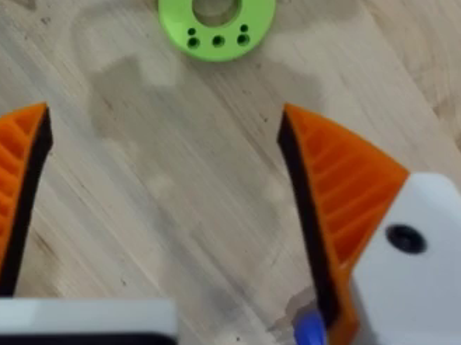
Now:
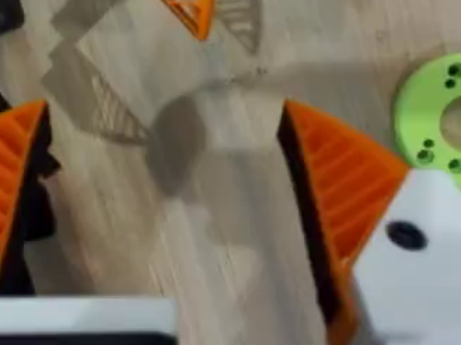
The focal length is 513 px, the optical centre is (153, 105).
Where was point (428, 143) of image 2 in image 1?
[191, 32]
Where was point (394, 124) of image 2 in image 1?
[162, 24]
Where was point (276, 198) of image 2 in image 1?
[101, 121]
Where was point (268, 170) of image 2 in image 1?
[85, 101]
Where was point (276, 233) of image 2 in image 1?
[113, 150]
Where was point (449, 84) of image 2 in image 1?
out of view
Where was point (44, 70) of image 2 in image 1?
out of view
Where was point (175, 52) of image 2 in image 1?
out of view
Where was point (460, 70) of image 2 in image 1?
out of view
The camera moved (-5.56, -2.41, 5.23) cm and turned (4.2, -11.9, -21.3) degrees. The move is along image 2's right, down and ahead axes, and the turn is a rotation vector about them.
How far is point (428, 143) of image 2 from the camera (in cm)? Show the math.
Same point in image 1: (191, 32)
Lens distortion: small
With the camera's turn undone = (191, 32) rotated by (-4.2, 11.9, 21.3) degrees = (317, 107)
Disparity in x = 317 - 428 = -111 px
Pixels from centre = 317 - 153 = 164 px
Depth = (focal length × move right - pixels from centre × move ahead) / disparity = (513 × (-5.56) - 164 × 5.23) / (-111) = (-2852.28 - 857.72) / (-111) = -3710 / (-111) = 33.4 cm
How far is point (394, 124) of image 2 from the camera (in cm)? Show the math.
Same point in image 1: (162, 24)
Lens distortion: small
With the camera's turn undone = (162, 24) rotated by (-4.2, 11.9, 21.3) degrees = (290, 88)
Disparity in x = 290 - 394 = -104 px
Pixels from centre = 290 - 153 = 137 px
Depth = (focal length × move right - pixels from centre × move ahead) / disparity = (513 × (-5.56) - 137 × 5.23) / (-104) = (-2852.28 - 716.51) / (-104) = -3568.79 / (-104) = 34.3 cm
